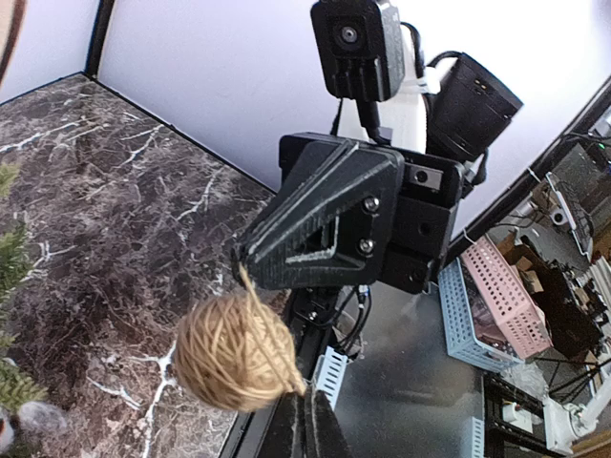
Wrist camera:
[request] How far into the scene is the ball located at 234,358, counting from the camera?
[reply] 4.6 in
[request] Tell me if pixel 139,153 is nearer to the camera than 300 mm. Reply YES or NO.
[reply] NO
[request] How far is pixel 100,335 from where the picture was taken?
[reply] 13.3 in
